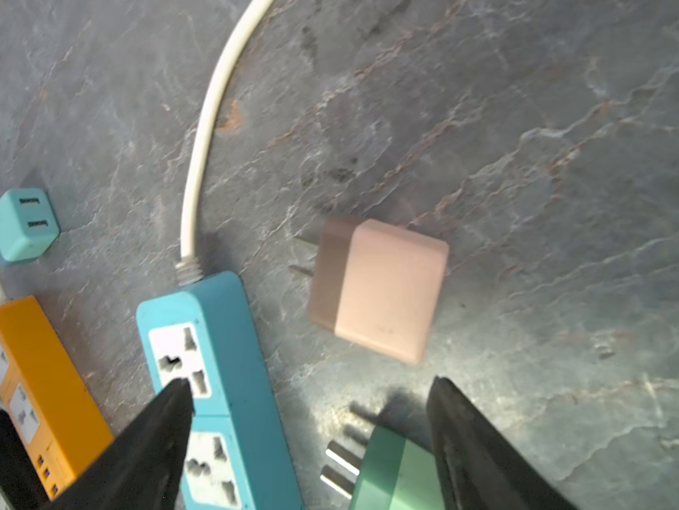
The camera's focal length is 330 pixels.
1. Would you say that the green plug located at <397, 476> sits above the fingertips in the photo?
No.
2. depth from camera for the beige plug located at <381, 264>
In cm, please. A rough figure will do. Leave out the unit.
12
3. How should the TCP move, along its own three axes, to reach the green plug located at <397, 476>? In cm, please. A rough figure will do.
3 to the right, 5 down, 1 forward
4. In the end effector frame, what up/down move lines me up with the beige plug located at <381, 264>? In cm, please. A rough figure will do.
2 up
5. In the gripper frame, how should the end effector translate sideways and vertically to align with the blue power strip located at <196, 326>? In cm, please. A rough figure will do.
5 to the left, 3 down
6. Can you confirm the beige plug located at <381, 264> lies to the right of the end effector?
Yes.
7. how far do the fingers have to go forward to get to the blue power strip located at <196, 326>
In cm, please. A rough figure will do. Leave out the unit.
5
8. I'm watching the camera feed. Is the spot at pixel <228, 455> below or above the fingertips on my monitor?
Below.
